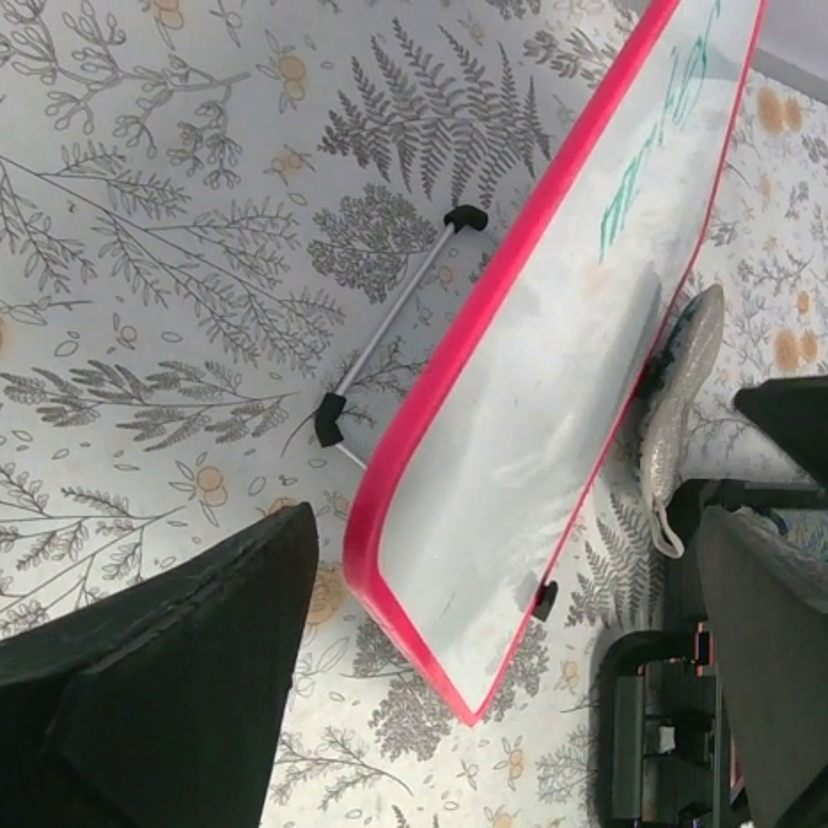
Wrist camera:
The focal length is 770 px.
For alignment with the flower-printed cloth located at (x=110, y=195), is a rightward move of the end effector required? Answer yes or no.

no

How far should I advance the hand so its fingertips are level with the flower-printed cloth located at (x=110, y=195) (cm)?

approx. 18.4 cm

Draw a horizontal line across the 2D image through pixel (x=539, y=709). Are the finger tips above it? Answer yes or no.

yes

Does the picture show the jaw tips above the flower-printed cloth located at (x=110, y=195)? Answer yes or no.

no

